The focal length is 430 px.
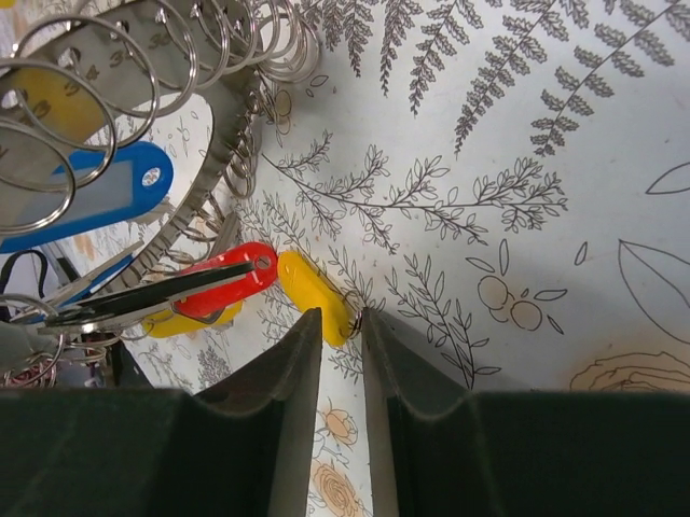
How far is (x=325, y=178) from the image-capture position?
0.507ft

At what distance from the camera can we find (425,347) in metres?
0.138

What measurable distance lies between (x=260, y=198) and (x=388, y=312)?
81 millimetres

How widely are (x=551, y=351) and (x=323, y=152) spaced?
0.320 feet

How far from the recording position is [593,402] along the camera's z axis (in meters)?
0.033

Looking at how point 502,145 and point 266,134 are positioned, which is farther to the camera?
point 266,134

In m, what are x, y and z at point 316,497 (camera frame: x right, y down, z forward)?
(-0.014, 0.116, 0.208)

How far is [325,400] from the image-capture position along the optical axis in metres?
0.185

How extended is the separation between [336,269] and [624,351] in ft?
0.311

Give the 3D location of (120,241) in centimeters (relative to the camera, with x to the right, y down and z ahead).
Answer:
(-18.4, -1.7, 34.4)

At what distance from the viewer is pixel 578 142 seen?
93 millimetres

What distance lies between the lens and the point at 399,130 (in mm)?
127

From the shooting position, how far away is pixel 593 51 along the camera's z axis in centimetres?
8.8

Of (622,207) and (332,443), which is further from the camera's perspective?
(332,443)

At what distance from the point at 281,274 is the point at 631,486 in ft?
0.512

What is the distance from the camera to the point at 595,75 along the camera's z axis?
0.290 ft

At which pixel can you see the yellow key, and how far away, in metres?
(311, 289), 0.165 metres
